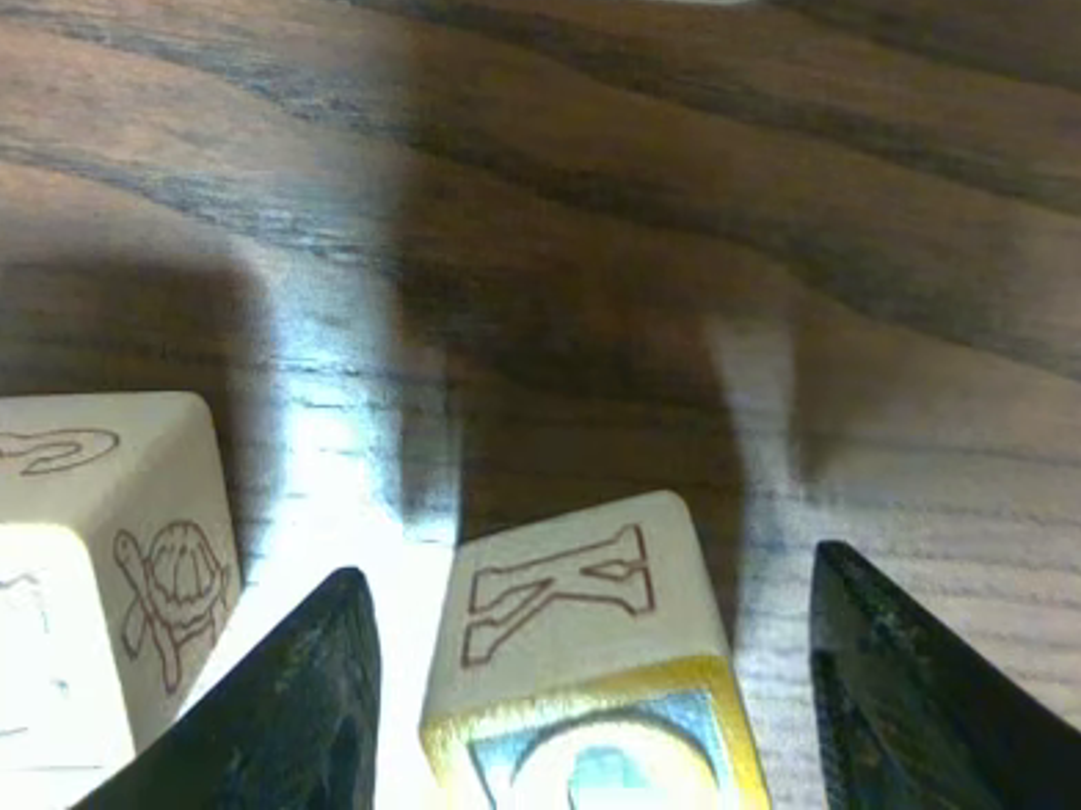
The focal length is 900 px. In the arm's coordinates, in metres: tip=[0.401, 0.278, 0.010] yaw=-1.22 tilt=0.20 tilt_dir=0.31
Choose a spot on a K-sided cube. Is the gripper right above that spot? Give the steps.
K-sided cube: pixel (577, 629)
Where the gripper would land: (568, 637)
Error right in the picture ≈ 0.000 m
Error up in the picture ≈ 0.006 m
Picture right, in the arm's axes = (cos(yaw), sin(yaw)) = (cos(-1.22), sin(-1.22)) = (0.344, -0.939)
Picture up, in the arm's axes = (-sin(yaw), cos(yaw)) = (0.939, 0.344)
Move = error right × picture right + error up × picture up = 0.000 × (0.344, -0.939) + 0.006 × (0.939, 0.344) = (0.006, 0.002) m
Target = tip + move = (0.401, 0.278) + (0.006, 0.002) = (0.407, 0.280) m
Distance to move = √(0.006² + 0.002²) = 0.006 m
Lined up (within 0.02 m)? 0.006 < 0.02, so yes
